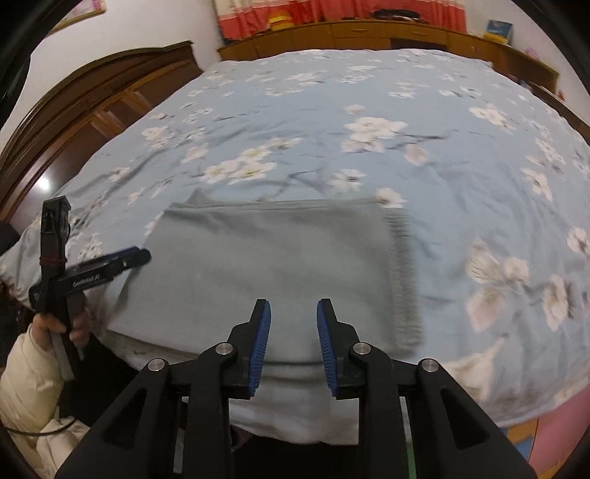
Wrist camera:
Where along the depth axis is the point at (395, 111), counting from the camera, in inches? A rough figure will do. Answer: 14
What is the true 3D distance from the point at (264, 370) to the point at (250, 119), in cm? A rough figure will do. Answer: 49
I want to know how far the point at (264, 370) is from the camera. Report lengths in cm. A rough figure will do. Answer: 15
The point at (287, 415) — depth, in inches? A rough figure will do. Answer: 6
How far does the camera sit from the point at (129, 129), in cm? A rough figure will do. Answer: 62
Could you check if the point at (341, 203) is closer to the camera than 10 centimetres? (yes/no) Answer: no
